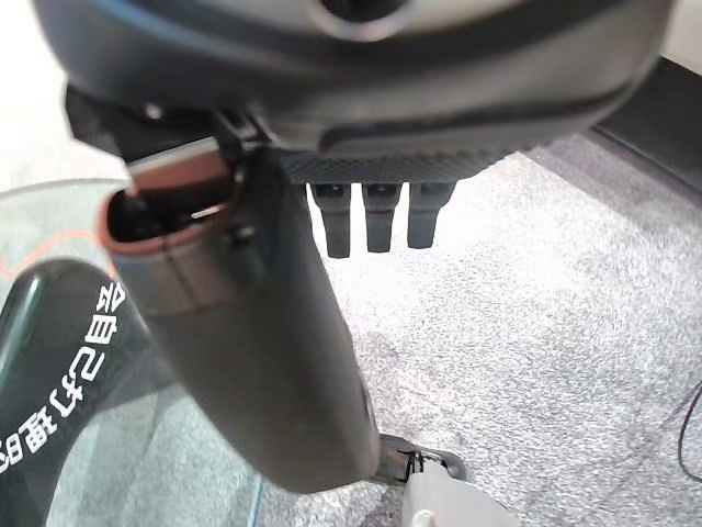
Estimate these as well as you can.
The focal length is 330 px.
Estimate the real-world distance between the surface at 508,182 and the surface at 619,317. Roughly is fine. Use a full sentence.
Answer:
The segment joining the surface at 508,182 and the surface at 619,317 has a length of 31 cm.
Quick check: how far is the surface at 602,315 from the surface at 248,383? Roughly is fine. Use a full sentence.
Answer:
The direct distance between the surface at 602,315 and the surface at 248,383 works out to 65 cm.
Can you tell how far the surface at 508,182 is from the camera? Roughly is fine. Use a full sentence.
Answer:
The surface at 508,182 has a depth from the camera of 68 cm.
please estimate depth for the surface at 260,112
Roughly is fine. Use a full sentence.
Answer:
The surface at 260,112 has a depth from the camera of 5 cm.
What's the depth of the surface at 619,317 in this frame? Roughly is fine. Use a full sentence.
Answer:
The camera is separated from the surface at 619,317 by 54 cm.
i need the depth for the surface at 602,315
Roughly is fine. Use a full sentence.
Answer:
The surface at 602,315 has a depth from the camera of 55 cm.
Tell me: the surface at 248,383 or the surface at 471,393, which is nearer the camera? Use a full sentence.
Answer:
Measured from the camera, the closer of the surface at 248,383 and the surface at 471,393 is the surface at 248,383.
Kindly provide the distance between the surface at 471,393 and the surface at 260,112. Roughly is fine. Use a full sentence.
Answer:
The direct distance between the surface at 471,393 and the surface at 260,112 works out to 57 cm.
